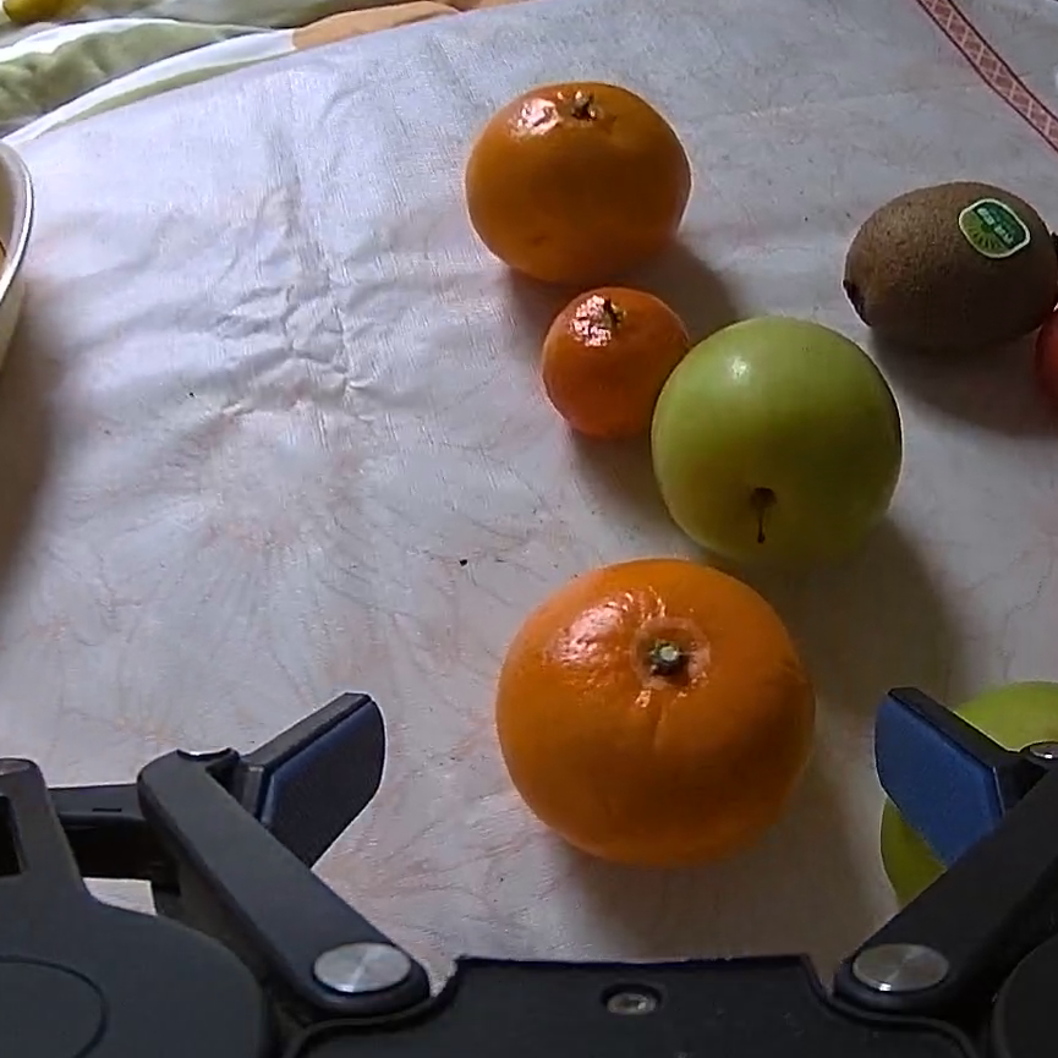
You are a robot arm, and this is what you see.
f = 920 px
- What's the minimum gripper opening that fits around the big round orange near (656, 701)? Tell me briefly.
- The big round orange near (656, 701): about 5.6 cm.
- How far does the kiwi near (954, 266) lie from the point of view of this shot? Tell me briefly.
- About 22.4 cm.
